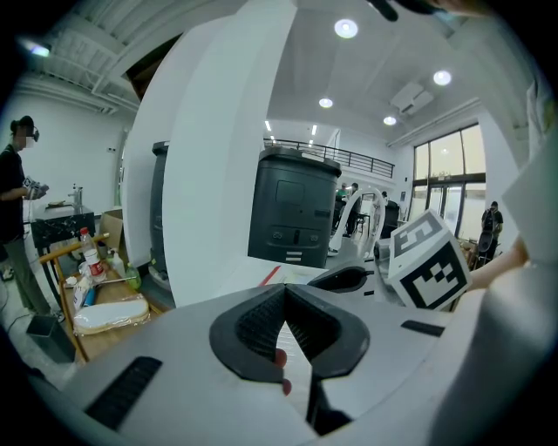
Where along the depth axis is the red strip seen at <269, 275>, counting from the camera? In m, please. Around 0.426 m.
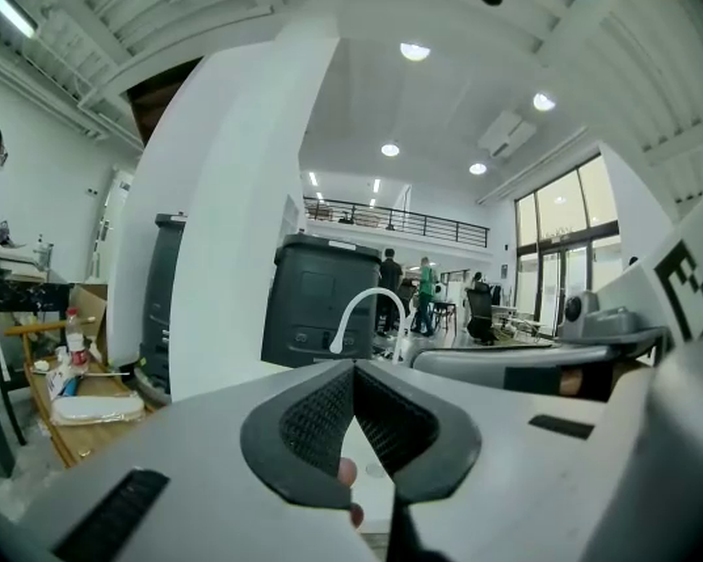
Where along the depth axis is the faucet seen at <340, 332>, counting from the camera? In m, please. Around 0.485 m.
